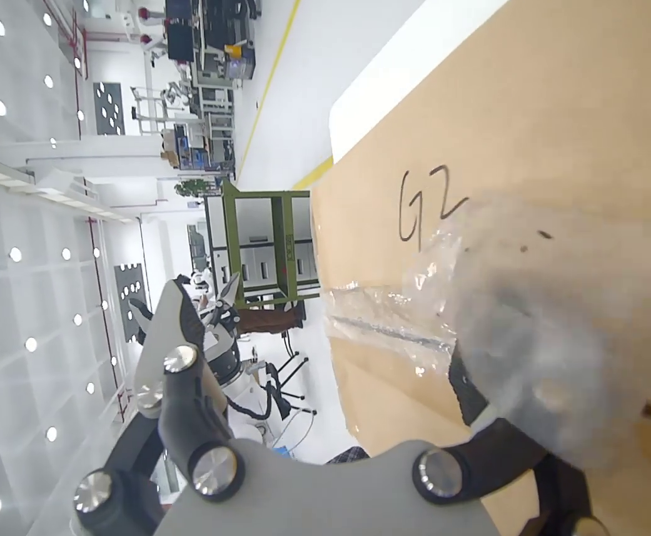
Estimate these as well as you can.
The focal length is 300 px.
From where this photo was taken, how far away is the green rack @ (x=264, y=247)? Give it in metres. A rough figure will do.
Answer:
1.87 metres.
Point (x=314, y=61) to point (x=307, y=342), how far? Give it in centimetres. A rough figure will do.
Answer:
237 centimetres.
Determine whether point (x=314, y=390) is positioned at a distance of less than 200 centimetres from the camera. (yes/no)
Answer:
No.
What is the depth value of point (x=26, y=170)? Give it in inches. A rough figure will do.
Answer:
178 inches.
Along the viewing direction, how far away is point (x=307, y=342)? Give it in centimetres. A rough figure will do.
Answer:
297 centimetres.
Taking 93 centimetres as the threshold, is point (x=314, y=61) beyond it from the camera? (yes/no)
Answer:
Yes.
